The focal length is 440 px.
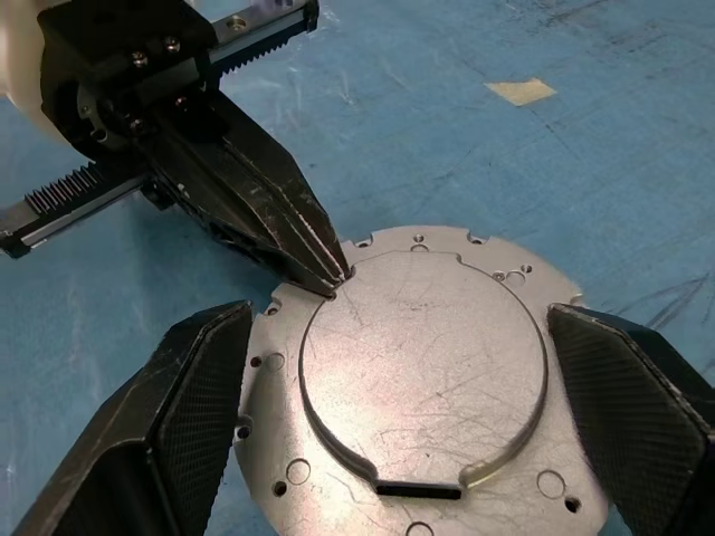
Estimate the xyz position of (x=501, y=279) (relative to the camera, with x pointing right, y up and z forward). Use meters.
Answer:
(0.037, -0.002, 0.110)

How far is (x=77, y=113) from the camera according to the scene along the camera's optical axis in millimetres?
123

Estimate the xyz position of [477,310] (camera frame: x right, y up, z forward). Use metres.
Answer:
(0.028, -0.008, 0.100)

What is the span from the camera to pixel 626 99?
219 mm

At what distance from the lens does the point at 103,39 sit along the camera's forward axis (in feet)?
0.353

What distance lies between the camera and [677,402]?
0.063m

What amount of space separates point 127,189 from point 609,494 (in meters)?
0.140

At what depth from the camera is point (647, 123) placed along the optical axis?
206 millimetres

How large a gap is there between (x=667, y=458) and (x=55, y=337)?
185 millimetres

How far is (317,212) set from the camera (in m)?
0.120

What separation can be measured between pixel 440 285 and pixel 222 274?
10.0 centimetres

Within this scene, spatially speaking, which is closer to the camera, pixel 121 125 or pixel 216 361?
pixel 216 361

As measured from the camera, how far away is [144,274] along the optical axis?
17.8 cm

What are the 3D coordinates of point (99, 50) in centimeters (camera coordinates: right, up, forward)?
(-6.2, 5.5, 10.6)

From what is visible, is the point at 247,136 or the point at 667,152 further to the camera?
the point at 667,152

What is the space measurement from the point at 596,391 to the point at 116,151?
0.140 metres

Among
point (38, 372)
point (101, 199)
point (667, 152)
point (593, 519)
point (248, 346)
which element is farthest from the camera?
point (667, 152)

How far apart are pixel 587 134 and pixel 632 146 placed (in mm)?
20

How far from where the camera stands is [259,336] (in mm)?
105

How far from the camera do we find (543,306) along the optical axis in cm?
10.5

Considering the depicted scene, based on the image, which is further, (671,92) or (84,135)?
(671,92)

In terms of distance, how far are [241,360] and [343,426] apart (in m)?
0.025

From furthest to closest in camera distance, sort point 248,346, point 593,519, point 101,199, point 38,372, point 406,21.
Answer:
point 406,21, point 38,372, point 101,199, point 248,346, point 593,519
